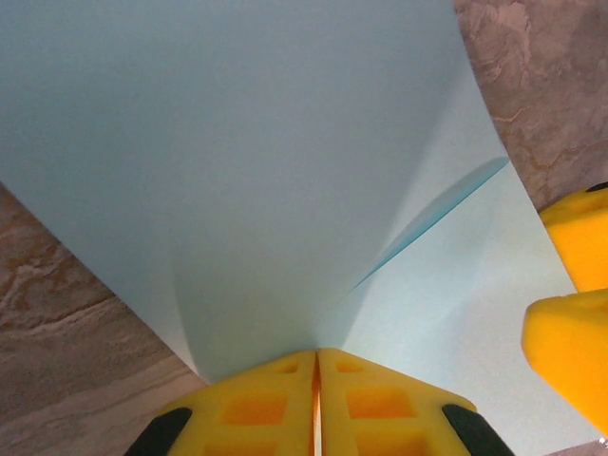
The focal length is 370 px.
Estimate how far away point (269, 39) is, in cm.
7.1
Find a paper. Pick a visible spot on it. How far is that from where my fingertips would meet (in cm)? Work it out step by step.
Where the fingertips would meet: pixel (313, 368), depth ≈ 9.3 cm
Paper: pixel (233, 156), depth ≈ 7.2 cm
Forward = object depth - fingertip depth = 7.2 - 9.3 = -2.1 cm
Right of the fingertips ≈ -1.6 cm
Down from the fingertips ≈ -4.9 cm
Straight-line distance = sqrt(forward^2 + right^2 + down^2) = sqrt((-2.1)^2 + (-1.6)^2 + (-4.9)^2) = 5.6 cm
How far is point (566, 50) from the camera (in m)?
0.12
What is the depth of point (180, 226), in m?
0.07
